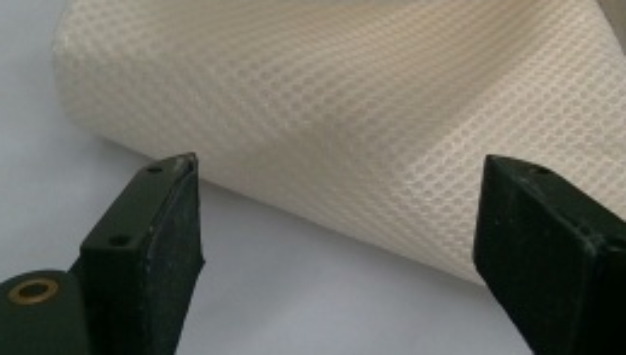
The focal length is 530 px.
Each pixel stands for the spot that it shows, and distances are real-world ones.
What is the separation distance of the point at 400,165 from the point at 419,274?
0.197 feet

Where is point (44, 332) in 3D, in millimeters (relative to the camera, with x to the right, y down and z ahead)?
(-32, 19, 61)

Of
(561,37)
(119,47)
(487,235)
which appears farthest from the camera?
(561,37)

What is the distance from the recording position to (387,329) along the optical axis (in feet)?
0.643

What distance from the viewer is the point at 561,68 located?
7.35 inches

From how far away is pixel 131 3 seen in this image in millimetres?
158

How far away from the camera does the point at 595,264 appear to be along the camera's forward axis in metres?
0.074

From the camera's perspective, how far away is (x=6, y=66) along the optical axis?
0.188 m

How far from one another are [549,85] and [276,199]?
10.2 centimetres

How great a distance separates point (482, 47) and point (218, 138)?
0.313 ft

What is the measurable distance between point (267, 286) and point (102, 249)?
121 millimetres

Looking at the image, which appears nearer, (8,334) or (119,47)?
(8,334)

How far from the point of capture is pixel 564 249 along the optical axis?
80mm

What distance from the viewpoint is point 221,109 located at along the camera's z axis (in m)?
0.160

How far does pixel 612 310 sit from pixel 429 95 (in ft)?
0.350

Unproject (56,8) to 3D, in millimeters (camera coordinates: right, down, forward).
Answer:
(-103, -68, 205)

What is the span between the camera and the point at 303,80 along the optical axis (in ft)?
0.522

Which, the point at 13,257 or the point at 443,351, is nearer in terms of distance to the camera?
the point at 13,257

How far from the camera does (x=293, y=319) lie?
18.6 cm

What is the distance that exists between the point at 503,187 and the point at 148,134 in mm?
112

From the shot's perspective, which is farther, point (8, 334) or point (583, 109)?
point (583, 109)

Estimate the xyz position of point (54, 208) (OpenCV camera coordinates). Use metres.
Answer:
(-0.088, 0.011, 0.173)

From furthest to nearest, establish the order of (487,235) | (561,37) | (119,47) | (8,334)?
(561,37) → (119,47) → (487,235) → (8,334)
